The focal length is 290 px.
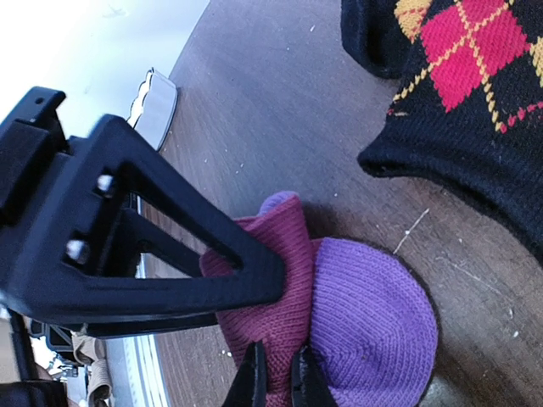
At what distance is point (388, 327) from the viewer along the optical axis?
77 mm

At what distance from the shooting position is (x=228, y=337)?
3.69 inches

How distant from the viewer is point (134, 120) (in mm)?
367

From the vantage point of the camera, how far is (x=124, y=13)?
382 millimetres

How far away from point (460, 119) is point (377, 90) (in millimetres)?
39

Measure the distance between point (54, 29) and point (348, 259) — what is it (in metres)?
0.600

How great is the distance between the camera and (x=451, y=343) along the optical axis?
0.063m

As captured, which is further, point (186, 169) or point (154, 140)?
point (154, 140)

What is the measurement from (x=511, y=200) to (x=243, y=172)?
0.134 metres

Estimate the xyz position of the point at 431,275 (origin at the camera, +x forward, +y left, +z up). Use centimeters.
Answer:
(7.3, -4.5, -2.1)

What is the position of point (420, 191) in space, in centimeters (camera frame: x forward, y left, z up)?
(8.1, -4.4, 0.3)

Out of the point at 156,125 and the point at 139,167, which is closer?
the point at 139,167

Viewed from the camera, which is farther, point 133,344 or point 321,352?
point 133,344

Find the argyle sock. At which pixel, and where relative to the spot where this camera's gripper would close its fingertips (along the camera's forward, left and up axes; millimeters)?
[458, 85], offset (-24, -52, 89)

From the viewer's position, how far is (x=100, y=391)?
15.08 inches

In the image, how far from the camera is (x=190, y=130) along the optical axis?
253 millimetres

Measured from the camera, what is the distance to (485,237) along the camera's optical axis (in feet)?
0.205

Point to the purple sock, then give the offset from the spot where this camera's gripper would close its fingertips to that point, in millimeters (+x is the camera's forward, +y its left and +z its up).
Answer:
(373, 307), offset (-10, -29, 22)

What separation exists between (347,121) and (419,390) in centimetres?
9.9
